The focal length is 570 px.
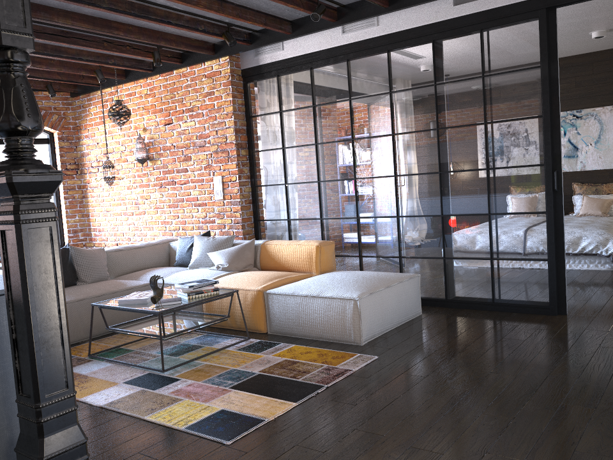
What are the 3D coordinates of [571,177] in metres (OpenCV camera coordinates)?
(3.83, -0.76, 8.19)

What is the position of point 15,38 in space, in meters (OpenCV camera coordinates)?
(-0.98, -0.64, 1.90)

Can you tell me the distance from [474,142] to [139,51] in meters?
3.50

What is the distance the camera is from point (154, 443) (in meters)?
2.67

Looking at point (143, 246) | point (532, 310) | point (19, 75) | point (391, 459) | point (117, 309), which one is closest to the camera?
point (19, 75)

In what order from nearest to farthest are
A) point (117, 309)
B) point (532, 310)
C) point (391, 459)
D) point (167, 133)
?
point (391, 459)
point (117, 309)
point (532, 310)
point (167, 133)

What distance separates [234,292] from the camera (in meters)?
4.27

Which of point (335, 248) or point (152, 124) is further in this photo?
point (152, 124)

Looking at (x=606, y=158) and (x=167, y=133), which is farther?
(x=606, y=158)

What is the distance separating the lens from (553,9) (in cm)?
429

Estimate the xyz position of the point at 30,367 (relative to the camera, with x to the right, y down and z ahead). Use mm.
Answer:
(-942, 467, 1929)

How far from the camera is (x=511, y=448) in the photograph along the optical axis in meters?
2.37

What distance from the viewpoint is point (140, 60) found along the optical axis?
255 inches

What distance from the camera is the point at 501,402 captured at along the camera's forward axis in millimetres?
2861

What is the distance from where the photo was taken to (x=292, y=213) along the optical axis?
593 centimetres

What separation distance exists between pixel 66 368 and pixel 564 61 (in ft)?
26.6

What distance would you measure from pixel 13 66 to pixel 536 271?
396cm

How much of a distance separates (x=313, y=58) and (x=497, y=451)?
418 cm

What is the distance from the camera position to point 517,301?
183 inches

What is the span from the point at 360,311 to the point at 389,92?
85.1 inches

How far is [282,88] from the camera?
584 centimetres

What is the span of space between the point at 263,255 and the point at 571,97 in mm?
5393
